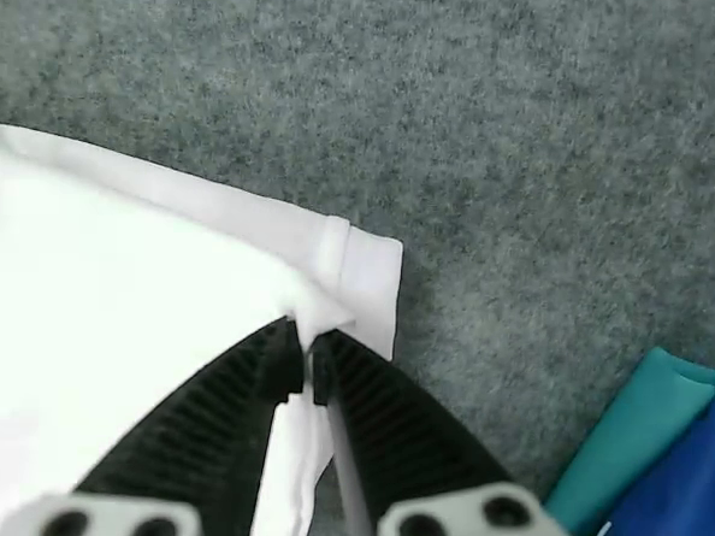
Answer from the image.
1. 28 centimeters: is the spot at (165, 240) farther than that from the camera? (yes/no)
No.
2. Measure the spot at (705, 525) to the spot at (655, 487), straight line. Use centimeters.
Estimated: 2.2 centimeters.
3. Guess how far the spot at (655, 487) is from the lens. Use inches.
Roughly 7.6 inches from the viewpoint.
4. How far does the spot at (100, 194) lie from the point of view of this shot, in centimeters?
Roughly 16.3 centimeters.
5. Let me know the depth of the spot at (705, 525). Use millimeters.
It's about 192 millimeters away.
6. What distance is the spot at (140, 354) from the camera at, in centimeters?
The camera is 17.4 centimeters from the spot at (140, 354).
